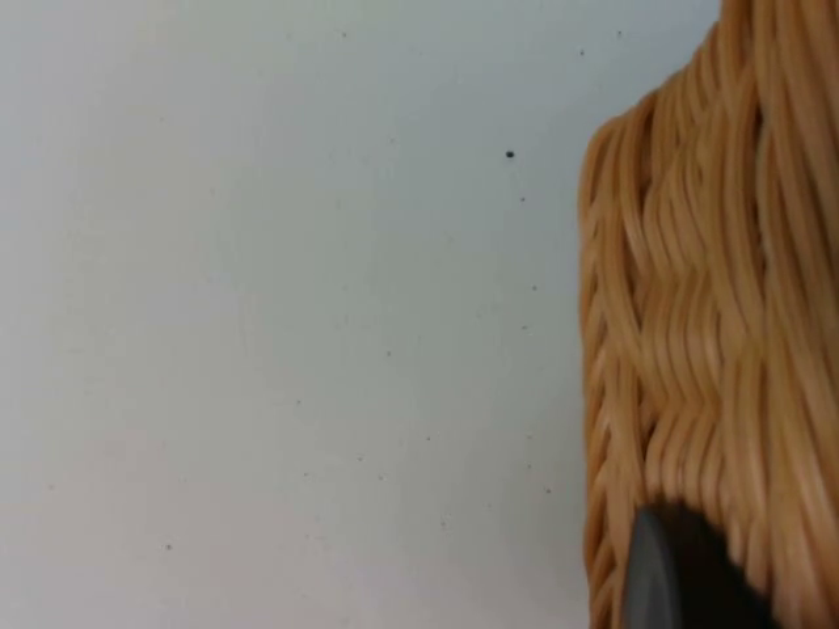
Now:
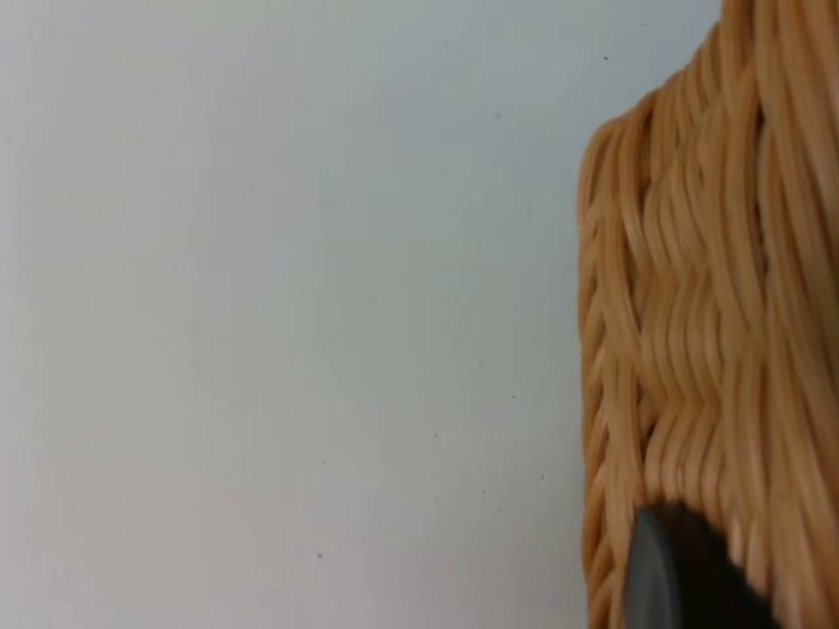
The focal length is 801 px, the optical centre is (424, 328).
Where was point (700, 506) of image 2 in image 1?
on the gripper
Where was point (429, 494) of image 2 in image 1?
[302, 472]
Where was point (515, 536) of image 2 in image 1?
[406, 508]
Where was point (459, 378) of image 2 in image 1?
[330, 342]
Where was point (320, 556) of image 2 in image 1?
[178, 549]
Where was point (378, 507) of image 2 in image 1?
[243, 491]
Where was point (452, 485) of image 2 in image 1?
[329, 459]
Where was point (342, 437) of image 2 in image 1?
[195, 418]
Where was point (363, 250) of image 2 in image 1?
[206, 209]
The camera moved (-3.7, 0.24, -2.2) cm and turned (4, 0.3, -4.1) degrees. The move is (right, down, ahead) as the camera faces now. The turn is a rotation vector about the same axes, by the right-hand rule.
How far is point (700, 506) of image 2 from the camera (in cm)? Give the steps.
Same point in image 1: it moves with the camera, so can't triangulate
Estimated depth ≈ 10.6 cm
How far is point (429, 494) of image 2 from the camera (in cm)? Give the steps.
Same point in image 1: (302, 472)
Lens distortion: small
Corrected for the turn = (302, 472) rotated by (-4, -0.3, 4.1) degrees = (284, 521)
Parallax in x = 284 - 429 = -145 px
Pixels from centre = 284 - 424 = -140 px
Depth = (focal length · move right - pixels from centre · move ahead) / parallax = (801 · (-3.7) - (-140) · (-2.2)) / (-145) = (-2963.7 - 308) / (-145) = -3271.7 / (-145) = 22.6 cm
